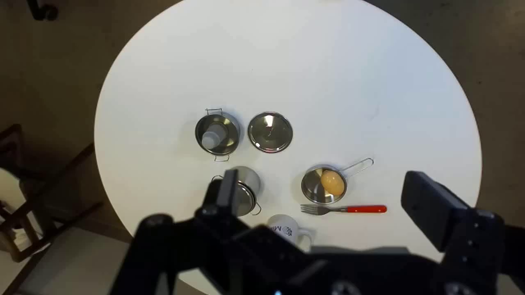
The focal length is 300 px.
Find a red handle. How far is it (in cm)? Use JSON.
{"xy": [376, 208], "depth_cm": 69.5}
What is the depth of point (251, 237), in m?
0.093
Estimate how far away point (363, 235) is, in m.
0.744
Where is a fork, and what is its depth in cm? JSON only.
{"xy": [312, 209], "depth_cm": 74.6}
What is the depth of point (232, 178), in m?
0.144
